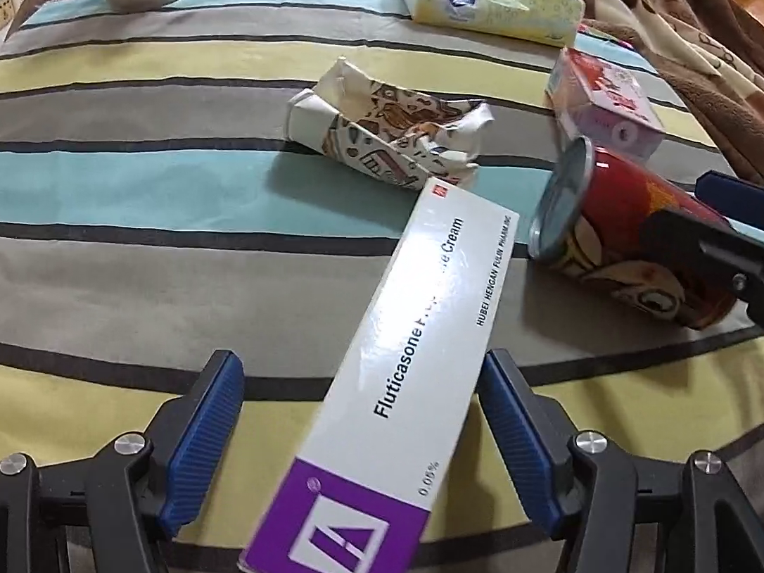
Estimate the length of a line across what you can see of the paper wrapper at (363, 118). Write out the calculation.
Actual span ≈ 7.3 cm
Edge pixels: (294, 97), (477, 155)
Apparent span = sqrt((477 - 294)^2 + (155 - 97)^2) = 192 px
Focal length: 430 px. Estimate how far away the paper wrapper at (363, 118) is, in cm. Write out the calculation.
Distance = focal length * actual span / apparent span = 430 * 7.3 / 192 = 16.3 cm
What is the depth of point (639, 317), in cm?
15.4
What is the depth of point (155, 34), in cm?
23.2
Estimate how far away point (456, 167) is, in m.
0.16
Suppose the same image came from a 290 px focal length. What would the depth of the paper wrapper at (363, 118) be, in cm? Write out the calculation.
Distance = focal length * actual span / apparent span = 290 * 7.3 / 192 = 11.0 cm
